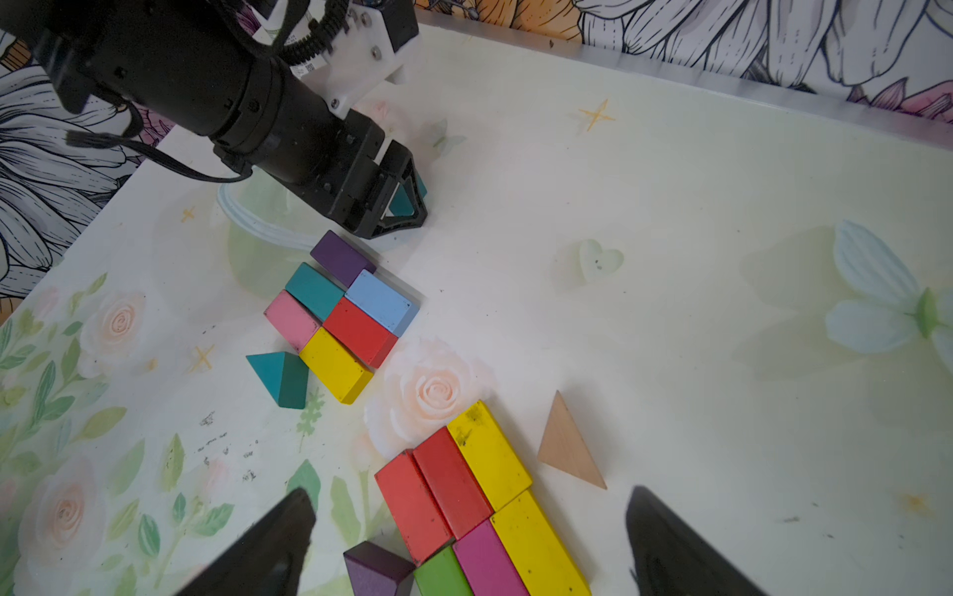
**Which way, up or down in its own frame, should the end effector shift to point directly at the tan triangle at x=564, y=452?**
Down

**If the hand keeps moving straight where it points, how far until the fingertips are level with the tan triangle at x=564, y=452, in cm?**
8.0cm

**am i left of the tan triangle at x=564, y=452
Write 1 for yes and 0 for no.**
1

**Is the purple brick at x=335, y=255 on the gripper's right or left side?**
Left

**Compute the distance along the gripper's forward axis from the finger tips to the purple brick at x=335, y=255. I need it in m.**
0.226m

